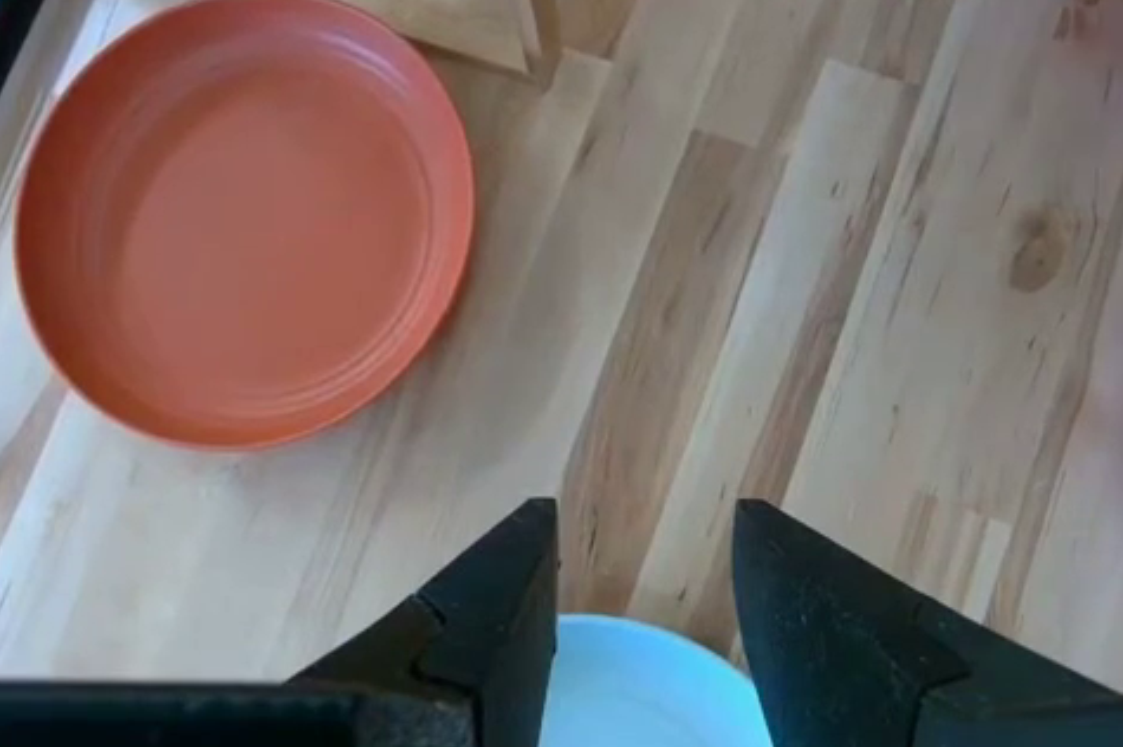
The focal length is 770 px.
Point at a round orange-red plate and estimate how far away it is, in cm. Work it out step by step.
Location: (244, 209)
Opposite edges: (17, 219), (471, 219)
Apparent size = 471 − 17 = 454 px
Real size ≈ 19.6 cm
Depth = focal length × real size ÷ apparent size = 770 × 19.6 ÷ 454 = 33.2 cm
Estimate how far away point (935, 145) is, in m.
0.33
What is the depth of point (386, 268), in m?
0.33
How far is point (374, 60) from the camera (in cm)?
33.2
